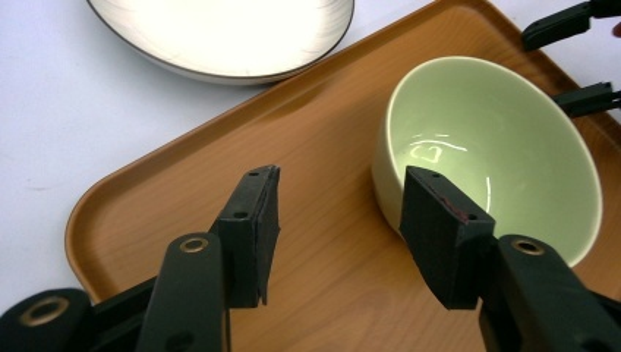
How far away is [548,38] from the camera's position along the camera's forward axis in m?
0.238

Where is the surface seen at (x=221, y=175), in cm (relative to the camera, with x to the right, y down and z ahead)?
(-5.4, -0.1, 19.2)

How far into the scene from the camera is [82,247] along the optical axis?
0.159 m

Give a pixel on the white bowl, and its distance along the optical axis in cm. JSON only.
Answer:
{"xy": [221, 30], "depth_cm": 22.7}

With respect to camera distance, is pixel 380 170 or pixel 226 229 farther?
pixel 380 170

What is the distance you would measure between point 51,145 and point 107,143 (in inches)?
1.10

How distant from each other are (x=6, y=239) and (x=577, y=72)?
45.7cm

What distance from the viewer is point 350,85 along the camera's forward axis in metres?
0.239

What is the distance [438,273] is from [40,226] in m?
0.191

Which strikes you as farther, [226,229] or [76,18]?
[76,18]

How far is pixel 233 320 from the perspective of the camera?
16.5 cm

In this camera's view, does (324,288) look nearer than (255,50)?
Yes

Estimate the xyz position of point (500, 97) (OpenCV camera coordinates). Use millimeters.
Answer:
(116, -48, 193)

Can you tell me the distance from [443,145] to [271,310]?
154 mm

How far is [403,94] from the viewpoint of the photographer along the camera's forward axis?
176 mm

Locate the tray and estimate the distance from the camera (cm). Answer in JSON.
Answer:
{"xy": [182, 192], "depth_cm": 18.3}

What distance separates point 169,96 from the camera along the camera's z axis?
0.205m

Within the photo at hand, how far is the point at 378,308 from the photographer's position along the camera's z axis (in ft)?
0.601

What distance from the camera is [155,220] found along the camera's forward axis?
174 millimetres
